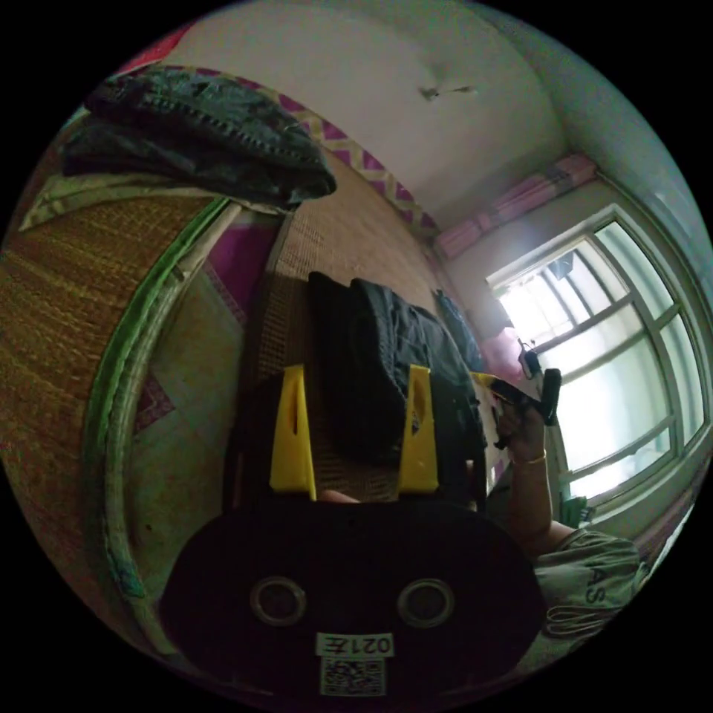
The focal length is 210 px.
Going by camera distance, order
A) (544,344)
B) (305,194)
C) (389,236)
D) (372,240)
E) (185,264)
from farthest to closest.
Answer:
(544,344) > (389,236) > (372,240) > (305,194) > (185,264)

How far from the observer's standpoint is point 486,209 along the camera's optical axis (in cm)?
163.5

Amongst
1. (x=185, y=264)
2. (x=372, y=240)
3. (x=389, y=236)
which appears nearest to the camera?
(x=185, y=264)

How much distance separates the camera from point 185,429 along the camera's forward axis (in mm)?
144

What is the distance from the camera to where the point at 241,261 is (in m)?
0.260

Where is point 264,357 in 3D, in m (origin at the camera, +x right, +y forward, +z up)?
(-0.109, 0.225, 0.008)

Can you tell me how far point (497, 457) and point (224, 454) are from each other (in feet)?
3.671

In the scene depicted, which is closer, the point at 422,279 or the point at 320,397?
the point at 320,397

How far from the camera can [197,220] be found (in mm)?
192

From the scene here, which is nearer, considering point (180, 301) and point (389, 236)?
point (180, 301)

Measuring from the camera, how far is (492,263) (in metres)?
1.791

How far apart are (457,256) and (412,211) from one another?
0.714 meters

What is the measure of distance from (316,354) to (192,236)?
0.770 ft

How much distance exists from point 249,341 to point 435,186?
98.87 inches

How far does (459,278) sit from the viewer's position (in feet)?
6.727

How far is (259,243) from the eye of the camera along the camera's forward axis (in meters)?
0.300

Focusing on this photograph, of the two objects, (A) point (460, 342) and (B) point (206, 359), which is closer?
(B) point (206, 359)

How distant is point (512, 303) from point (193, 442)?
2.875 m

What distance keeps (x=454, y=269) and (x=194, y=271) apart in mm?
2456

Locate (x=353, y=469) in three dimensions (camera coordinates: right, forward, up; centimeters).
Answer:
(-0.9, 25.3, -13.7)

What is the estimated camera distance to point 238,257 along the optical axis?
25.8 centimetres

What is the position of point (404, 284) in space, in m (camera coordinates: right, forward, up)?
(0.164, 0.741, 0.296)

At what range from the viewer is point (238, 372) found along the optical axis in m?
0.204
